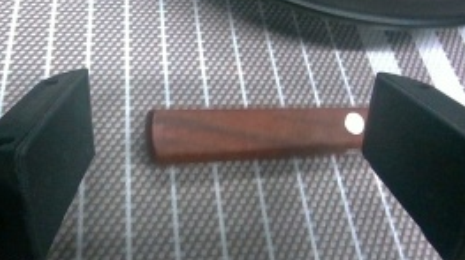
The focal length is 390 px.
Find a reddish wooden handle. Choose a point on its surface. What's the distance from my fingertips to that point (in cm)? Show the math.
Where the fingertips would meet: pixel (227, 108), depth ≈ 11.4 cm
Reddish wooden handle: pixel (193, 135), depth ≈ 10.9 cm
Forward = object depth - fingertip depth = 10.9 - 11.4 = -0.5 cm
Right of the fingertips ≈ -1.0 cm
Down from the fingertips ≈ 0.7 cm
Straight-line distance = √(forward² + right² + down²) = √((-0.5)² + (-1.0)² + 0.7²) = 1.3 cm
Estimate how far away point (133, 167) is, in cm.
11.3
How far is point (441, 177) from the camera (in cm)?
7.2
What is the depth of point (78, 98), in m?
0.086
